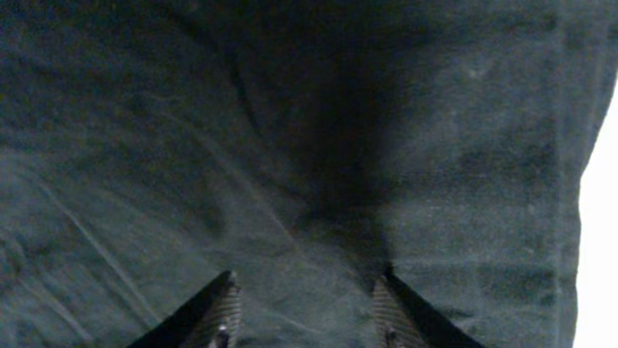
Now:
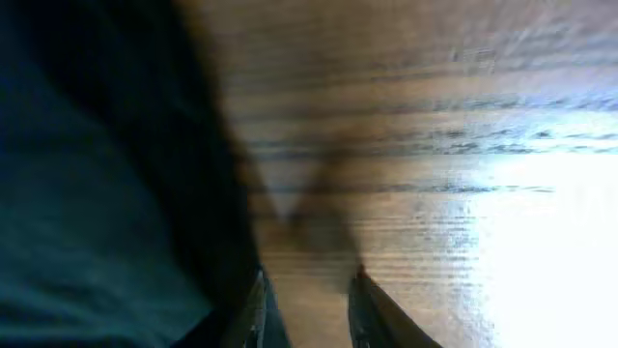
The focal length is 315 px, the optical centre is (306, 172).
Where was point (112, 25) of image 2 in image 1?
out of view
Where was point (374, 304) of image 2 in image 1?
on the gripper
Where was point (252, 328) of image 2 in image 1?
on the gripper
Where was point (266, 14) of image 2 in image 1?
out of view
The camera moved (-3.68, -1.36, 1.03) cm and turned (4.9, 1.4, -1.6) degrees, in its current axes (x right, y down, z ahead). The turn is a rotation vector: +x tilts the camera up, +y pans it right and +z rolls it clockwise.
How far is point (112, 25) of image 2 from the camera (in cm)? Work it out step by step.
In image 1: out of view, so can't triangulate
Depth by eye ~ 7.4 cm
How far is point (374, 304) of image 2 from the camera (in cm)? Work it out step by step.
In image 1: it moves with the camera, so can't triangulate
Depth by eye ~ 7.1 cm
